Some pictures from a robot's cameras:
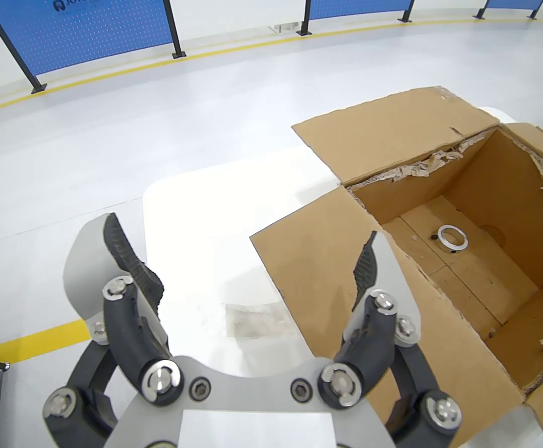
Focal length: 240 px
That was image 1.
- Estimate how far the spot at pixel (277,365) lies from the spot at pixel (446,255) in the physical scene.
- 0.33 m
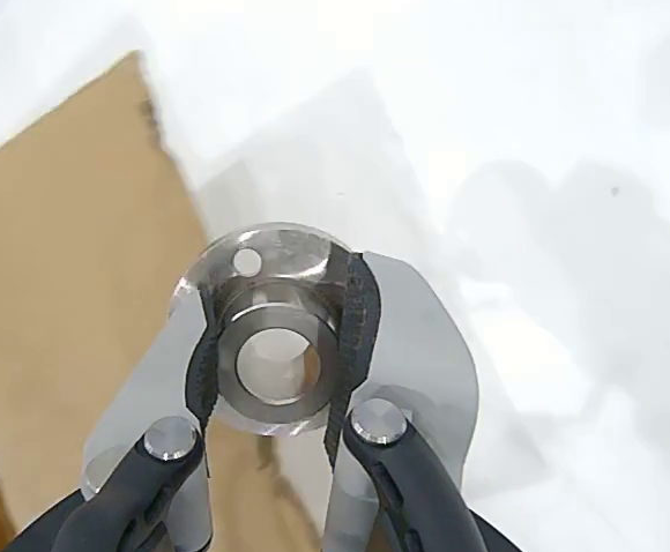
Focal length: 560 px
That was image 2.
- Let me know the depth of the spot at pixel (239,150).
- 0.33 m
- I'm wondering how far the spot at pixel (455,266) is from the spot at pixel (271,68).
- 0.15 m
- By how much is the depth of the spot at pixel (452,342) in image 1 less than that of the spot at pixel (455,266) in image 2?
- 0.08 m
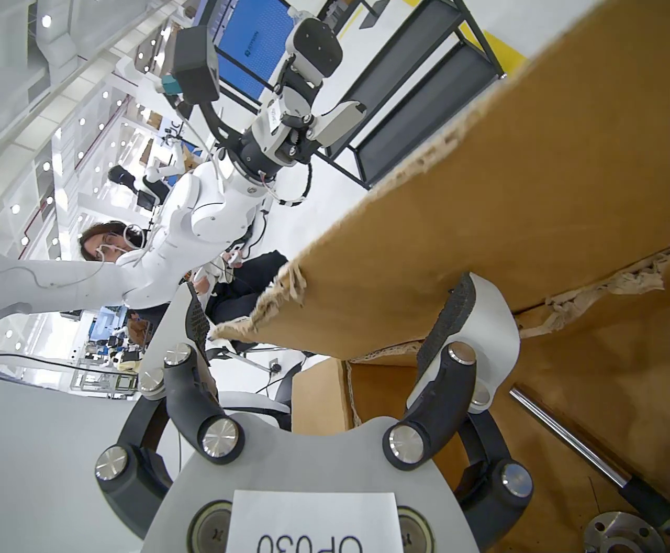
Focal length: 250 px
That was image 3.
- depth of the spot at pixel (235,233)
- 0.36 m
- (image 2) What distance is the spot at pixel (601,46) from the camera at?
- 0.24 m
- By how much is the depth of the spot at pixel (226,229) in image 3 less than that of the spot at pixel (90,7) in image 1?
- 1.39 m
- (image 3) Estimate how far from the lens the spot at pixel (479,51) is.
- 1.09 m
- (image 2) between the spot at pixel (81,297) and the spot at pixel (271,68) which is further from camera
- The spot at pixel (271,68)
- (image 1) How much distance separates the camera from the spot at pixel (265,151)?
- 1.53 m
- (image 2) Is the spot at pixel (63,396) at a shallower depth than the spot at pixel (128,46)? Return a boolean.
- True
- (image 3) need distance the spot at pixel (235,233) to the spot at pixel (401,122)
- 1.45 m
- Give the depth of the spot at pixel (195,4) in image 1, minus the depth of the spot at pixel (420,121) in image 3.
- 0.73 m
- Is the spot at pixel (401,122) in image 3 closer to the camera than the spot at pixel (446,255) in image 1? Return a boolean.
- False
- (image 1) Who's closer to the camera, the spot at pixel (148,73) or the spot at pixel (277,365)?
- The spot at pixel (277,365)
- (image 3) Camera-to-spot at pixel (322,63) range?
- 0.25 m
